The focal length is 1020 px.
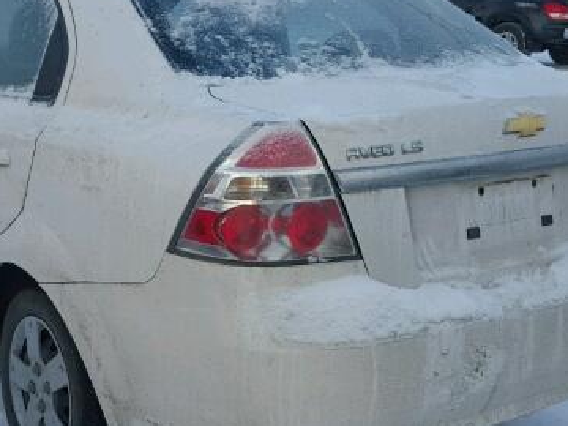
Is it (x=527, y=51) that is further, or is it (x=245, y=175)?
(x=527, y=51)

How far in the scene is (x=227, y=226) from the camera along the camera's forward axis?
2.39 meters

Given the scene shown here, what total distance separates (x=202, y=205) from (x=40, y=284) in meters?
0.73

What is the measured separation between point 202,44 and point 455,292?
0.98 meters

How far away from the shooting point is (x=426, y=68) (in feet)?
10.0

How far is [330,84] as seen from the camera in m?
2.77

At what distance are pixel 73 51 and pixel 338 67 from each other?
2.57 ft

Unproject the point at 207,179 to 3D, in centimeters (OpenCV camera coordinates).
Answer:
(-18, -8, 242)

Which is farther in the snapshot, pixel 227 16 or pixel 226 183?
pixel 227 16

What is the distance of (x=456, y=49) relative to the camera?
11.0 ft

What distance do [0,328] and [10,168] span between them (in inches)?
24.2

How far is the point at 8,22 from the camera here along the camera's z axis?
133 inches

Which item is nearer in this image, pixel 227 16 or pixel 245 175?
pixel 245 175

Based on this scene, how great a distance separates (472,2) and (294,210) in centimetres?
1488

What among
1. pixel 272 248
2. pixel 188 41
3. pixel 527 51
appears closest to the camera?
pixel 272 248

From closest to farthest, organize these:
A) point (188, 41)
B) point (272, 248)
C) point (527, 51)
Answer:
point (272, 248), point (188, 41), point (527, 51)

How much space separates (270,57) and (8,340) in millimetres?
1231

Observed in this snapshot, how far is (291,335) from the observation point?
7.73ft

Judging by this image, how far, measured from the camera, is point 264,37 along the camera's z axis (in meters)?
2.95

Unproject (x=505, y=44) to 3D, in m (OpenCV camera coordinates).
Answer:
(0.79, -0.60, 3.71)

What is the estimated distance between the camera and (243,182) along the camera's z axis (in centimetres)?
240

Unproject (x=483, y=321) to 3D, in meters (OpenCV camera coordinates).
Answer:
(0.50, 0.27, 2.58)

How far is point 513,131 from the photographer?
8.99 ft
